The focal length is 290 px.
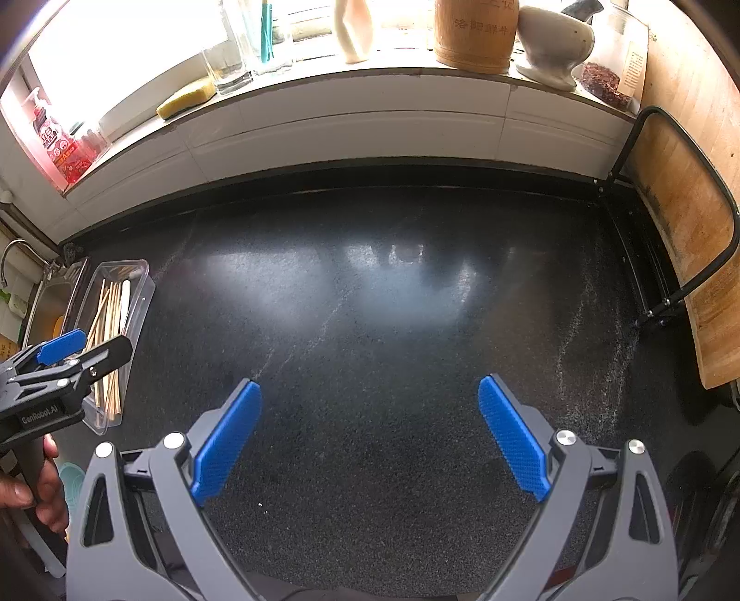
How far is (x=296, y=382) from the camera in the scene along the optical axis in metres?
0.280

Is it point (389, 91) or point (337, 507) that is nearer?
point (337, 507)

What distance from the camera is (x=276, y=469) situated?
24.3 centimetres

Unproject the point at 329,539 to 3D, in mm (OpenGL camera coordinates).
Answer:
(-41, -232, -208)

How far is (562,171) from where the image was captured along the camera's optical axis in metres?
0.323

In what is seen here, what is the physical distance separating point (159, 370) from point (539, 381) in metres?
0.465

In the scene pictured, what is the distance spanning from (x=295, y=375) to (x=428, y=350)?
0.457 ft

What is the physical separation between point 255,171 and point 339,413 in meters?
0.360

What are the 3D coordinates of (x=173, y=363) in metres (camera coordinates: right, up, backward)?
(-0.259, -0.078, -0.302)

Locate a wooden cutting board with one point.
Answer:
(684, 203)

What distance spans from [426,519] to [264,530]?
0.553ft

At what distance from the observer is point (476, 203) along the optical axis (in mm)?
356

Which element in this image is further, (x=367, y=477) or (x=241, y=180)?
(x=241, y=180)

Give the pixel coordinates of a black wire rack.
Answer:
(721,258)

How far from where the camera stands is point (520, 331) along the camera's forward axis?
278 mm

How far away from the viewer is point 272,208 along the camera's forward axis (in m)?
0.390

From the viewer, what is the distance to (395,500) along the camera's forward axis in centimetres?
22.3

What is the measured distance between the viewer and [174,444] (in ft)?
0.202

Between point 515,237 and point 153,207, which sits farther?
point 153,207
